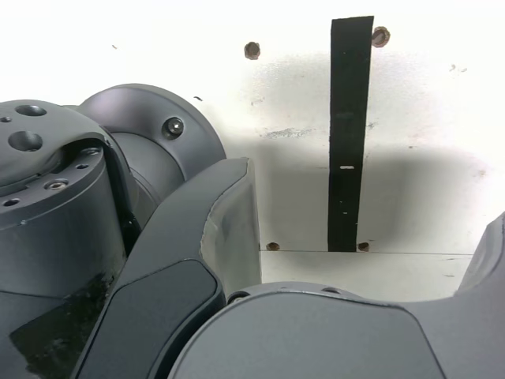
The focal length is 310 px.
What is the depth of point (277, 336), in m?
0.054
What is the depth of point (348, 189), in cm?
19.7
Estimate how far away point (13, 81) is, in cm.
19.1
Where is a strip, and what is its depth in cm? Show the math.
Pixel: (347, 135)
Edges: (335, 251), (352, 18)
Span in the image = sqrt((352 - 335)**2 + (251 - 18)**2) = 234 px
Physical span ~ 14.8 cm
Depth = focal length * physical span / span in the image = 310 * 14.8 / 234 = 19.6 cm
